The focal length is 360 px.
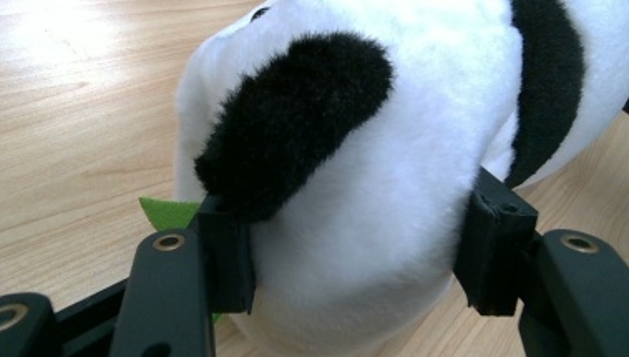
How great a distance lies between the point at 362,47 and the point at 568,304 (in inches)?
2.24

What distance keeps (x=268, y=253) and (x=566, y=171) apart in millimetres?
316

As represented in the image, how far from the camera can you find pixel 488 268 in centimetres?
7.6

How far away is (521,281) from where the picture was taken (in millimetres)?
74

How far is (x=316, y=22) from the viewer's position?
0.072 metres

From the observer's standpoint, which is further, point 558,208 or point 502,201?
point 558,208

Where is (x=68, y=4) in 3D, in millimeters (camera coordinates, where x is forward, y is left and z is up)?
(230, 160, 113)

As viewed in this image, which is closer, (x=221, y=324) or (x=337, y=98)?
(x=337, y=98)

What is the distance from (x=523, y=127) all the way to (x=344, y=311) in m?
0.069

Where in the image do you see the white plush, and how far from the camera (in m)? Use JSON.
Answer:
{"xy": [375, 141], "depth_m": 0.077}

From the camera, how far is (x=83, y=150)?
0.569 ft

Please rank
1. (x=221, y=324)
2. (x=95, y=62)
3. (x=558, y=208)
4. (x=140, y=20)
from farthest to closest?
(x=558, y=208)
(x=140, y=20)
(x=95, y=62)
(x=221, y=324)

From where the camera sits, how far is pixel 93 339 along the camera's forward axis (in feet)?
0.209

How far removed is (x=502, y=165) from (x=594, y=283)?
0.052 meters

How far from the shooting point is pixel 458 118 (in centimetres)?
7.9

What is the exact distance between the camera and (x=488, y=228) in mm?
74

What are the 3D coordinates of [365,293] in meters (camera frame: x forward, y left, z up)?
(0.083, -0.012, -0.026)

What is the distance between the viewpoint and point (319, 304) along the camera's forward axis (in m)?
0.086
